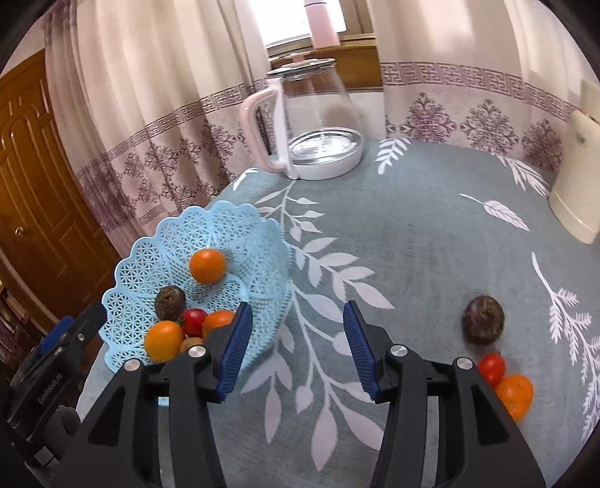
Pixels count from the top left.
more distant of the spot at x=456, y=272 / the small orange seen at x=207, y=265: the small orange seen at x=207, y=265
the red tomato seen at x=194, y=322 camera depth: 186 millimetres
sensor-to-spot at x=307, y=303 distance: 210 millimetres
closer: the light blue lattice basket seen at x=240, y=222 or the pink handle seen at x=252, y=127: the light blue lattice basket
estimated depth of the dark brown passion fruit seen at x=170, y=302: 207 millimetres
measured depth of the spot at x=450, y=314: 163 millimetres
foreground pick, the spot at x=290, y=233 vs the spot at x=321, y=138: the spot at x=290, y=233
